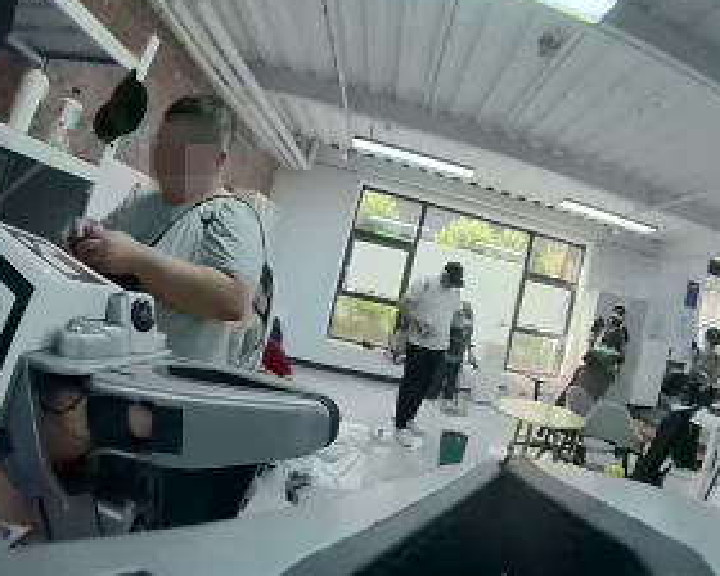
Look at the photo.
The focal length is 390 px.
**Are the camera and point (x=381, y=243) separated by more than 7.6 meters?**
nope

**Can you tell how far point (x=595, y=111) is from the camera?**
approx. 2.3 meters

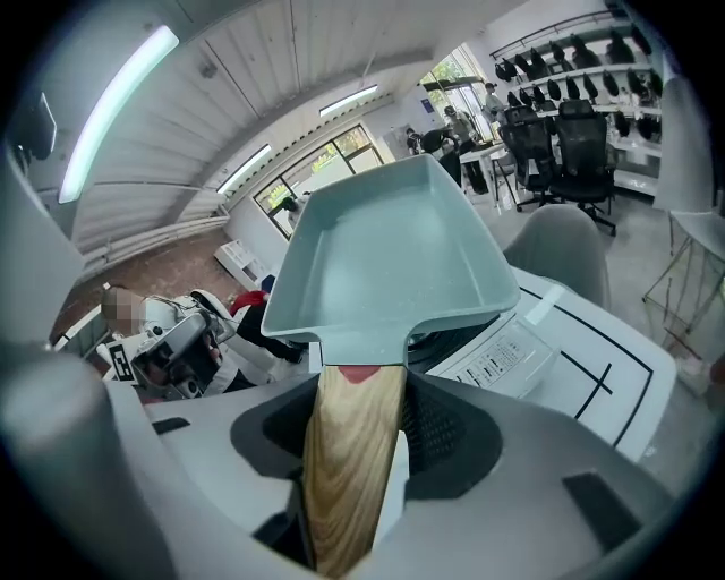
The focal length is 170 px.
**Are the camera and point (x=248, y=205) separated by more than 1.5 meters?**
yep

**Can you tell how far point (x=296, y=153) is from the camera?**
approx. 3.4 meters

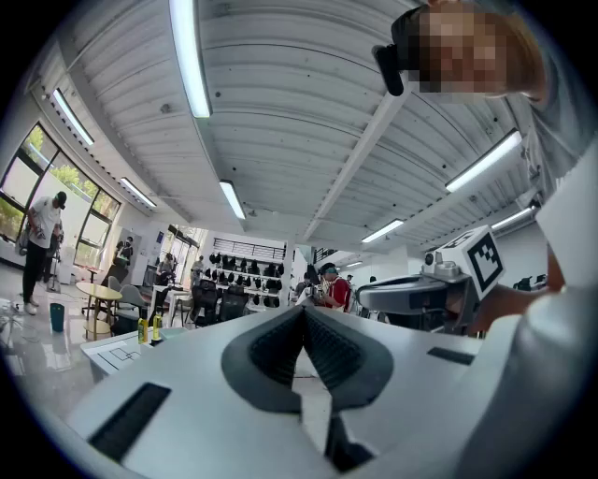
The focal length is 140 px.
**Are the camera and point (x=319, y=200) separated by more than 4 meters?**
nope

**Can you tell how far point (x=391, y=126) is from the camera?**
approx. 1.2 meters

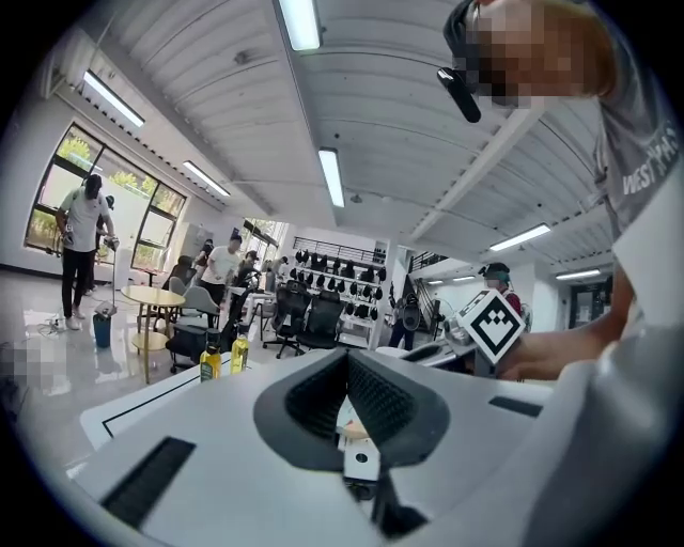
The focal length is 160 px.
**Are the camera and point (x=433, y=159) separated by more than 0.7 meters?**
yep

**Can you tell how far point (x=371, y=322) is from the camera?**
approx. 3.2 meters

